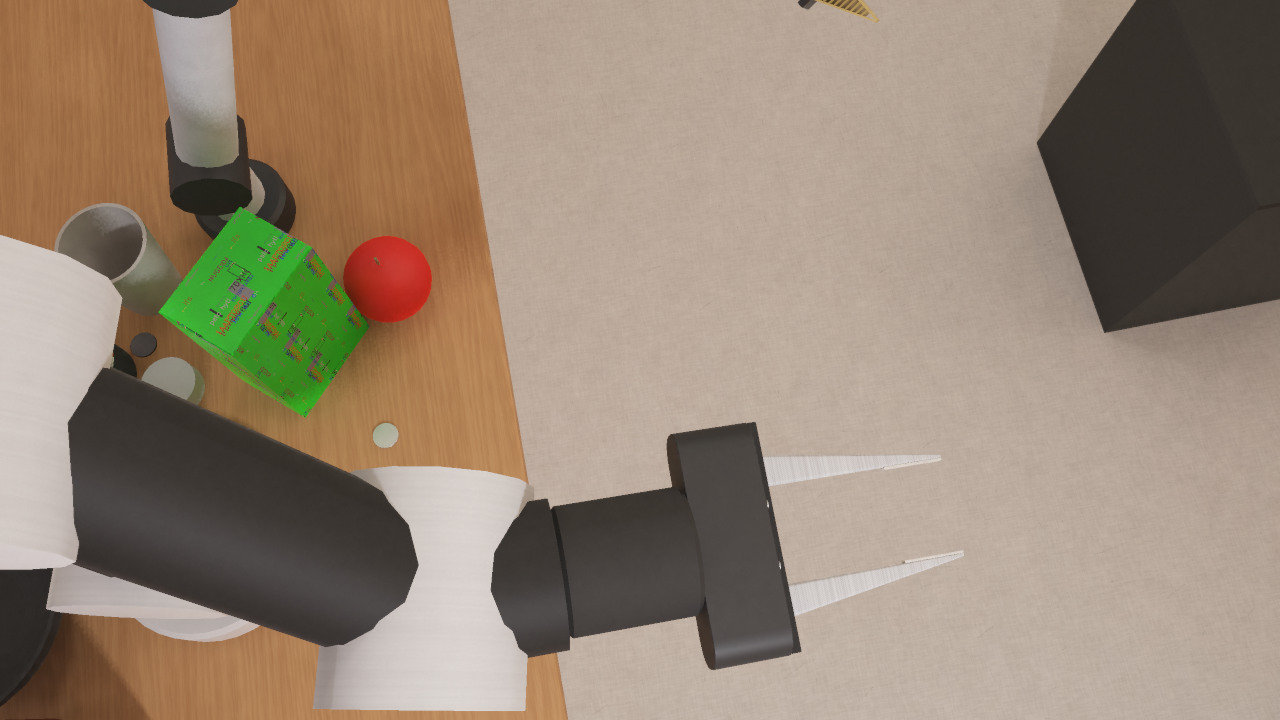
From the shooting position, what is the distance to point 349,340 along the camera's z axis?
0.859 m

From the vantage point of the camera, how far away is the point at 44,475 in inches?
16.11

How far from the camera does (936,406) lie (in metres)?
1.817

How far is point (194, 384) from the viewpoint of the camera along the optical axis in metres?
0.846

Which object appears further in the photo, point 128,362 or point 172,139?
point 128,362

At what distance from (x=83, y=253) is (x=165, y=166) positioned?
0.130 m

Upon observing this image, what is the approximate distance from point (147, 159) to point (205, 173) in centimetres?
18.7

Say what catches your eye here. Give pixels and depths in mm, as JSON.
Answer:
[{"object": "box", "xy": [268, 311], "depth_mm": 718}]

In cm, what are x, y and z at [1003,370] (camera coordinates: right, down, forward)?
(63.6, 1.8, 183.7)

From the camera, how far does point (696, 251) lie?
1.910 m

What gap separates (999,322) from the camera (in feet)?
6.118

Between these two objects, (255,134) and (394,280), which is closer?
(394,280)

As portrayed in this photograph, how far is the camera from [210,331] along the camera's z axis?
709 millimetres

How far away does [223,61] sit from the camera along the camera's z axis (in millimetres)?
689

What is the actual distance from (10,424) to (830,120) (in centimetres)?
176.9

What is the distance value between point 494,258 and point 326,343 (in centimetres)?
109.7

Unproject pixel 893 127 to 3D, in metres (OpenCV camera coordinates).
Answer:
(0.480, -0.440, 1.988)

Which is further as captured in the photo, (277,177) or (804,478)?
(277,177)
